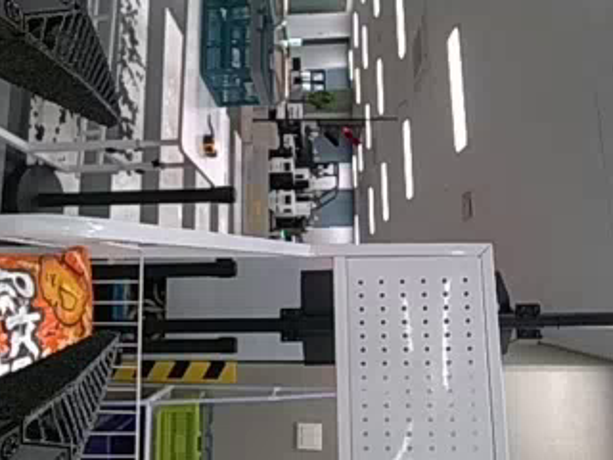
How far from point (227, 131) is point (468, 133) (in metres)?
3.039

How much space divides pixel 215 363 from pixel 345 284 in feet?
6.051

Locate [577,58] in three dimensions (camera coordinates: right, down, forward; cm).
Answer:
(157.7, -100.1, 248.4)

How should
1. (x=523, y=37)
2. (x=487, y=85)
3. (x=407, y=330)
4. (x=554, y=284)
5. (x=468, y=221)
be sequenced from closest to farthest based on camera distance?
1. (x=407, y=330)
2. (x=554, y=284)
3. (x=523, y=37)
4. (x=487, y=85)
5. (x=468, y=221)

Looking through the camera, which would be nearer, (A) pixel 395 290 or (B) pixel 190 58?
(A) pixel 395 290

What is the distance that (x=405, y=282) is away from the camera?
1.671 ft

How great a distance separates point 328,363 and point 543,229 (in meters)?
2.073

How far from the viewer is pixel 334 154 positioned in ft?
30.308

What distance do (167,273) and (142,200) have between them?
32.8cm

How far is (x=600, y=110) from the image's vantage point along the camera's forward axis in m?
2.288

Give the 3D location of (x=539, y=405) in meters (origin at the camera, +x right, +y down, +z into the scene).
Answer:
(1.118, 0.846, 2.049)

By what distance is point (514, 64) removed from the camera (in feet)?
10.657

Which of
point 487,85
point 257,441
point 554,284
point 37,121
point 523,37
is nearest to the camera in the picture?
point 37,121

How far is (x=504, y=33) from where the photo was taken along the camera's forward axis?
3409 mm

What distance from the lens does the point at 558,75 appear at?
8.818 feet

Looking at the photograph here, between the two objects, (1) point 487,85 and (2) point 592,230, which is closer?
(2) point 592,230

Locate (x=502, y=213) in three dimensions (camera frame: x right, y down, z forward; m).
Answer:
(1.589, -0.132, 3.450)

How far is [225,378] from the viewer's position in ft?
6.876

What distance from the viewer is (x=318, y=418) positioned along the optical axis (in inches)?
81.71

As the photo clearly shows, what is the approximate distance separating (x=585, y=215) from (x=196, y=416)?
7.661 feet

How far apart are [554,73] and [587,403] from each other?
1966 mm

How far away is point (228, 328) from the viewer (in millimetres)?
1392

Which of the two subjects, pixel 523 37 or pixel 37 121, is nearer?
pixel 37 121
